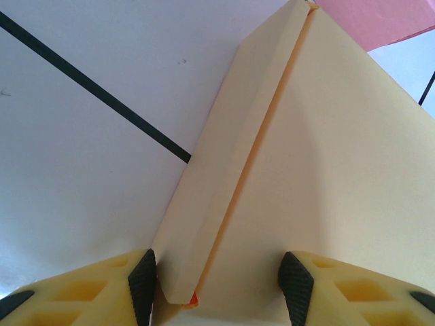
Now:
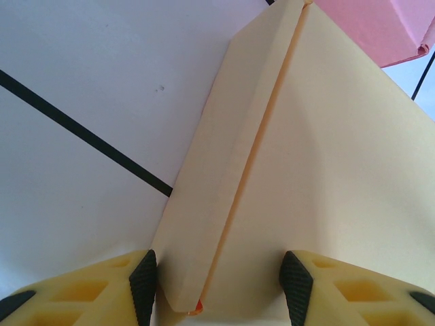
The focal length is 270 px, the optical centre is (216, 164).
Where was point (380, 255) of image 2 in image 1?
[393, 220]
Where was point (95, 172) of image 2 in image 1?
[121, 137]
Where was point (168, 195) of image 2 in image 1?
[187, 162]
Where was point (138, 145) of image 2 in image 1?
[160, 114]
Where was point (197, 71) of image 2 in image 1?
[214, 45]
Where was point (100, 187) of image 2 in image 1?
[125, 151]
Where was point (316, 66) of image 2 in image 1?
[327, 31]
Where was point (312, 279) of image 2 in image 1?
on the gripper
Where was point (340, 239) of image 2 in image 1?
[353, 200]
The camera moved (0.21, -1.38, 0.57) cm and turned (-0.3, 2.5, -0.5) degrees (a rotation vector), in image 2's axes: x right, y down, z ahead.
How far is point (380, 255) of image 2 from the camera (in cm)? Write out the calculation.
In image 1: (393, 220)
Lens distortion: small
Corrected for the turn = (393, 220) rotated by (0.3, -2.5, 0.5) degrees = (376, 218)
Shift in y = 218 - 255 = -37 px
Pixels from centre = 218 - 164 = 54 px
Depth = (focal length * move down - pixels from centre * move ahead) / shift = (270 * (-1.38) - 54 * 0.57) / (-37) = (-372.6 - 30.78) / (-37) = -403.38 / (-37) = 10.9 cm
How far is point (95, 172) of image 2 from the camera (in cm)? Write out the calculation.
In image 1: (121, 137)
Lens distortion: small
Corrected for the turn = (121, 137) rotated by (0.3, -2.5, 0.5) degrees = (108, 134)
Shift in y = 134 - 172 = -38 px
Pixels from centre = 134 - 164 = -30 px
Depth = (focal length * move down - pixels from centre * move ahead) / shift = (270 * (-1.38) - (-30) * 0.57) / (-38) = (-372.6 - (-17.1)) / (-38) = -355.5 / (-38) = 9.4 cm
